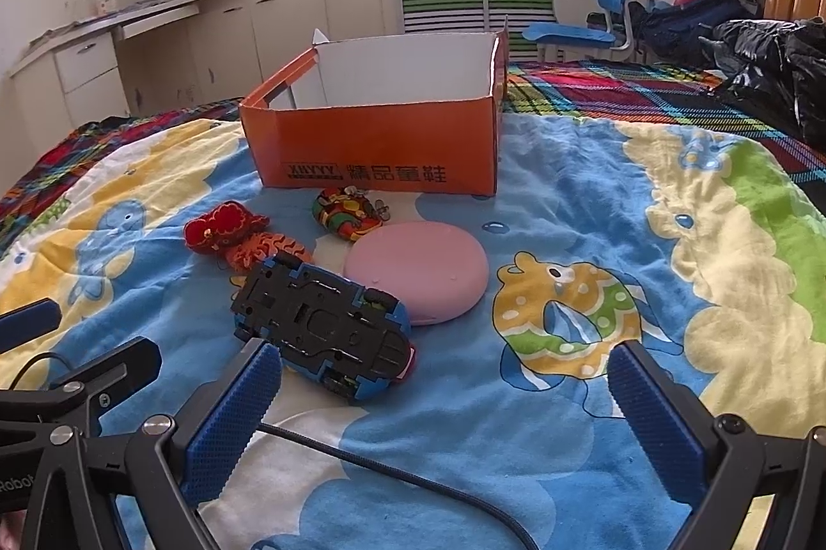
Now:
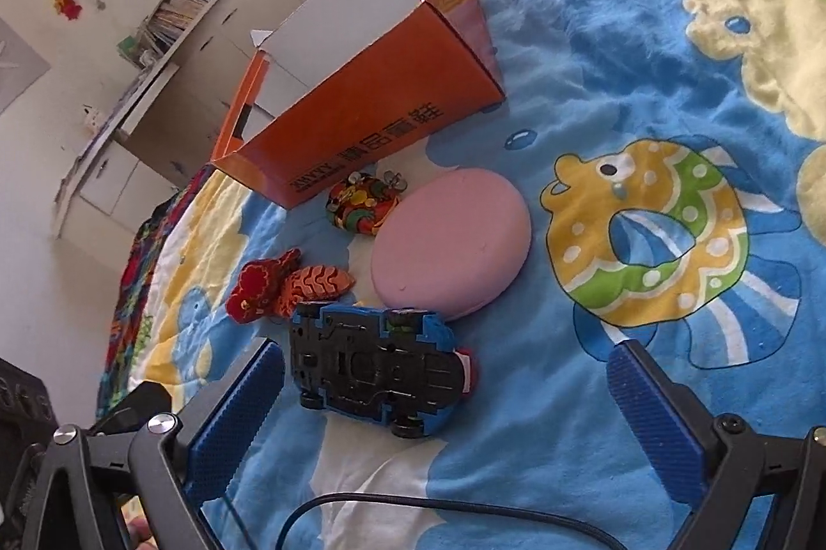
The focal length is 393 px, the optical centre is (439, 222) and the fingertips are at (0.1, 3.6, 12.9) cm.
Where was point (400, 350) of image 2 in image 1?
[365, 320]
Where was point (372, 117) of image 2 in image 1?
[394, 153]
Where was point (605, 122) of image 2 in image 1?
[563, 243]
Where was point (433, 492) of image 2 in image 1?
[345, 447]
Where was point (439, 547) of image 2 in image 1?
[335, 501]
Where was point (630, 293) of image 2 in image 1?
[549, 352]
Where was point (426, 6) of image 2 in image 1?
[490, 100]
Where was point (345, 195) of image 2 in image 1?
[338, 198]
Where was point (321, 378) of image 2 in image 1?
[270, 319]
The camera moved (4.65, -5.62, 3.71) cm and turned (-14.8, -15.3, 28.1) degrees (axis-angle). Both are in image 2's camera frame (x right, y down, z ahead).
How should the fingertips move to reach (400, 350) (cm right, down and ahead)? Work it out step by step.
Same point in image 1: (365, 320)
Lens distortion: small
With the camera's turn undone = (365, 320) rotated by (14.8, 15.3, -28.1) degrees = (497, 217)
Shift in y = 217 − 350 = -133 px
Pixels from centre = 217 − 222 = -5 px
Depth = (focal length × move down − pixels from centre × move ahead) / shift = (393 × (-5.62) − (-5) × 3.71) / (-133) = (-2208.66 − (-18.55)) / (-133) = -2190.11 / (-133) = 16.5 cm
Right of the camera ≈ -1.7 cm
Down from the camera ≈ 5.6 cm
From the fingertips = (right, down, depth) − fingertips = (-1.7, 5.6, 16.5) − (0.1, 3.6, 12.9) = (-1.8, 2.0, 3.6) cm
Between the fingers? no
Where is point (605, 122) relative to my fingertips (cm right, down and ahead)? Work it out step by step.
Same point in image 1: (563, 243)
Lens distortion: too large to triangulate
Estimated depth ≈ 19.8 cm
Right of the camera ≈ 9.2 cm
Down from the camera ≈ -5.5 cm
From the fingertips = (right, down, depth) − fingertips = (9.2, -5.5, 19.8) − (0.1, 3.6, 12.9) = (9.1, -9.1, 6.9) cm
Between the fingers? no
